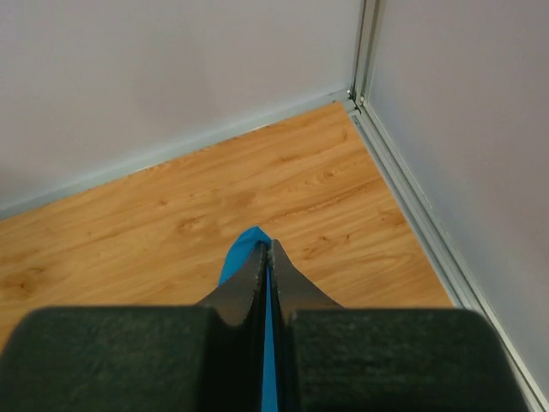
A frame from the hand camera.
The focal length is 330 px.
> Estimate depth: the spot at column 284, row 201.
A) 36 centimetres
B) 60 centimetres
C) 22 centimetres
B
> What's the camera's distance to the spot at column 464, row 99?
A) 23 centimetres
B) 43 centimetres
B
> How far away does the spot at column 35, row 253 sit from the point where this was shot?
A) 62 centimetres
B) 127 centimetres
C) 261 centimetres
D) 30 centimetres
A
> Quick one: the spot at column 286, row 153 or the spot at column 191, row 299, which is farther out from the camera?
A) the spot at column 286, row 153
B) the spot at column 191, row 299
A
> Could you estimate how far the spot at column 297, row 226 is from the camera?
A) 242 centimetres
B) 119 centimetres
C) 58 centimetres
C
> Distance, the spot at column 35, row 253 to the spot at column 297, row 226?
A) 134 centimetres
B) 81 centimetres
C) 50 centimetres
C
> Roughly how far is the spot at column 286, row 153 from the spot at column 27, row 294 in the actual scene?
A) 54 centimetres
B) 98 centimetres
A
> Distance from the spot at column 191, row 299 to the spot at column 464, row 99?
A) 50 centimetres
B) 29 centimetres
A
